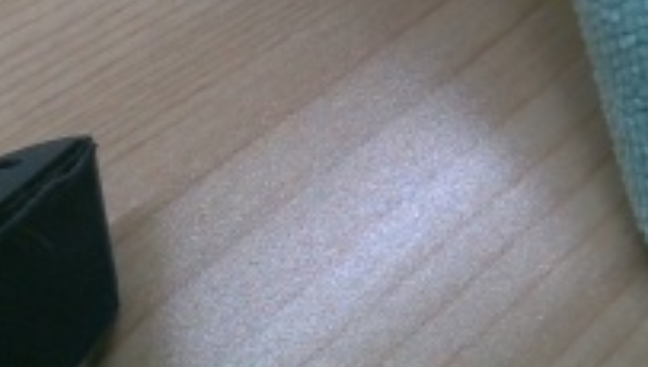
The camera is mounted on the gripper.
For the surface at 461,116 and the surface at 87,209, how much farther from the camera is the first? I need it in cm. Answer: Approximately 2.3 cm
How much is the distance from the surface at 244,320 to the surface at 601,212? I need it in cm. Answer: Approximately 5.4 cm
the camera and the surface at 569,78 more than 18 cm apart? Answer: No
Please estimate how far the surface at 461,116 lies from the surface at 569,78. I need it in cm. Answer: Approximately 1.9 cm
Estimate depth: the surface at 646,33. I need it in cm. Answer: Approximately 7.9 cm
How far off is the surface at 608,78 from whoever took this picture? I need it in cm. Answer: Approximately 8.4 cm
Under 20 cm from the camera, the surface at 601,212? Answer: Yes
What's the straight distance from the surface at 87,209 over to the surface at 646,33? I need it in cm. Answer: Approximately 6.9 cm
